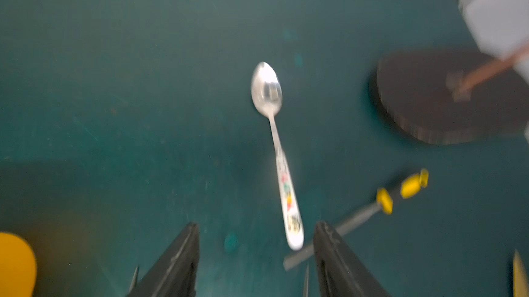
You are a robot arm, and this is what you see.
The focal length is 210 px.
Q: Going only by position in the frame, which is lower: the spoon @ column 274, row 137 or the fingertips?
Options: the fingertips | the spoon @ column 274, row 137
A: the fingertips
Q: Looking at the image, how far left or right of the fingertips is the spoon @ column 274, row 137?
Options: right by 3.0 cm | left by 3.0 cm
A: right by 3.0 cm
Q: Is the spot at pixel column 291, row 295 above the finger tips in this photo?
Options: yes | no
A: no
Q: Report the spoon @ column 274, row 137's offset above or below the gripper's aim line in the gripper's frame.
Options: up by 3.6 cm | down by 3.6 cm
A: down by 3.6 cm
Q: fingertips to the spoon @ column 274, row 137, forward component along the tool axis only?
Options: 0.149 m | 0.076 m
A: 0.149 m
